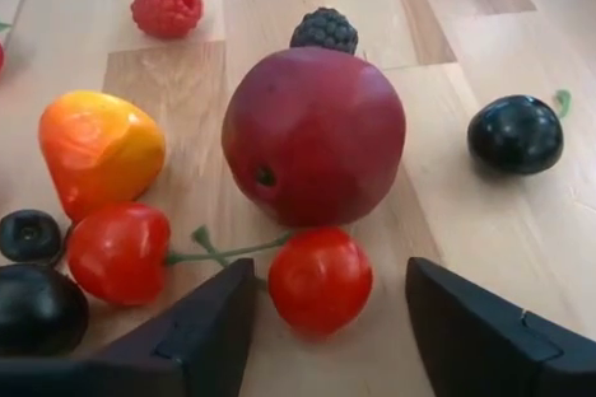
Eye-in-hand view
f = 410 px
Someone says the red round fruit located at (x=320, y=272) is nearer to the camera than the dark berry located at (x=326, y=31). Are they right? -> yes
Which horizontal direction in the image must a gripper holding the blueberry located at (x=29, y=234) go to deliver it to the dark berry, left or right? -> right
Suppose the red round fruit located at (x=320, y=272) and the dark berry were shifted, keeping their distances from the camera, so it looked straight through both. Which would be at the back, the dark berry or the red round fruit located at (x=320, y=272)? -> the dark berry
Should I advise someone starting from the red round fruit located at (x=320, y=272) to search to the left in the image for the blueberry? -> yes
